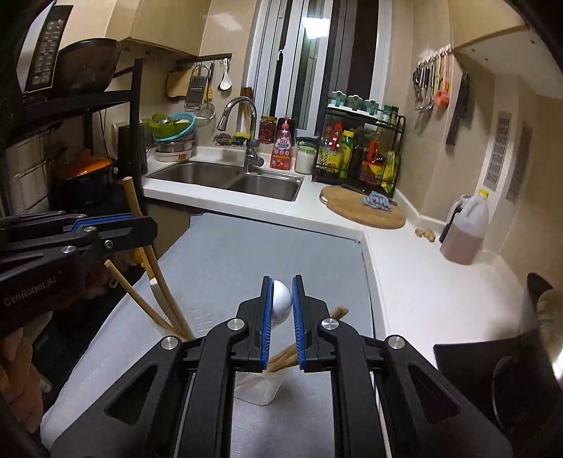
Prompt: What's the distance to point (367, 242) from the camera position?
Response: 22.0 inches.

Prompt: What's the distance to point (174, 96) from the camera position?
Response: 40.3 inches.

Prompt: What's the distance to point (302, 82) from the camera position?
Response: 39.9 inches.

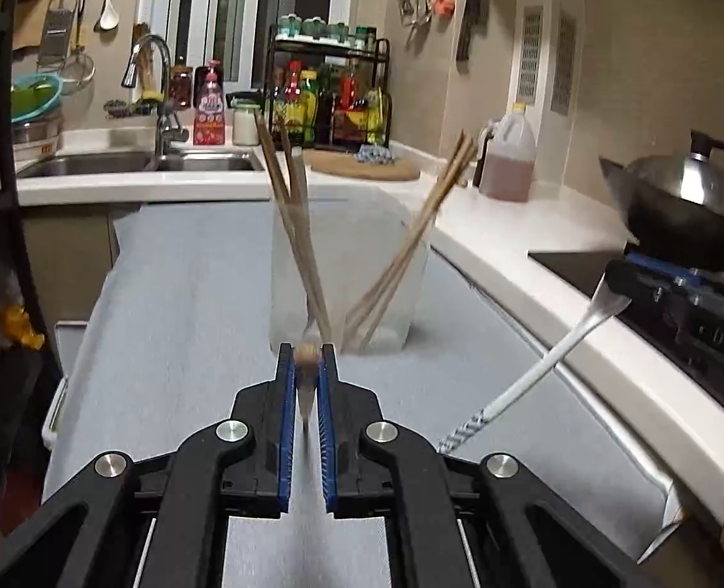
Prompt: What's the distance to point (375, 20) from the camera position?
Response: 45.7 inches.

Prompt: What's the distance to point (108, 61) from the camera position?
Response: 35.5 inches.

Prompt: What's the distance to point (324, 59) from the camera position?
Response: 45.5 inches.

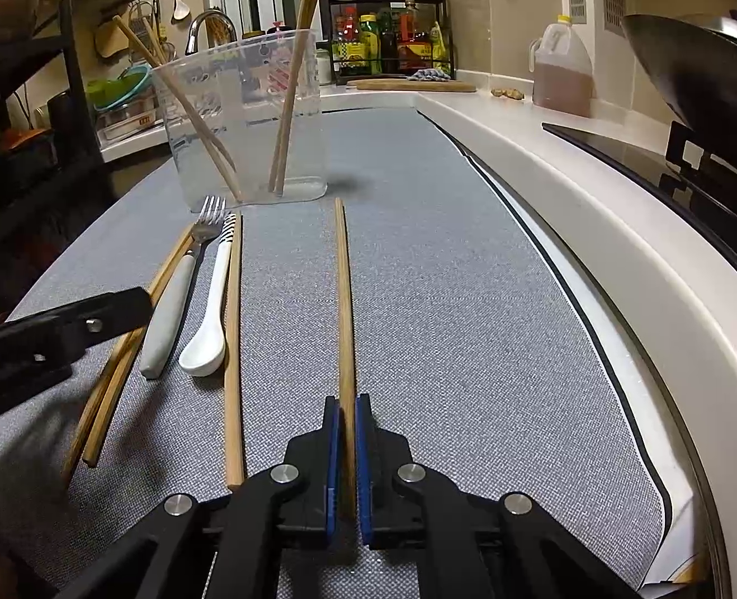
Prompt: What's the distance to point (128, 396) from the camera position?
Response: 5.3 inches.

Prompt: What's the distance to point (501, 134) from the camera position?
Response: 11.0 inches.

Prompt: What's the distance to point (275, 73) from the camera position?
Response: 9.0 inches.

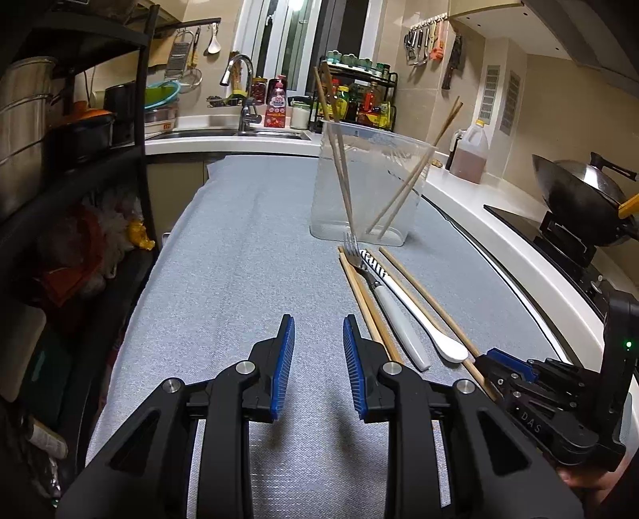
Prompt: What's the distance to point (386, 450) from the camera position?
Response: 4.8 inches.

Prompt: What's the distance to point (344, 195) from the camera position?
Response: 12.1 inches.

Prompt: What's the distance to point (135, 375) from the camera position?
Response: 5.0 inches.

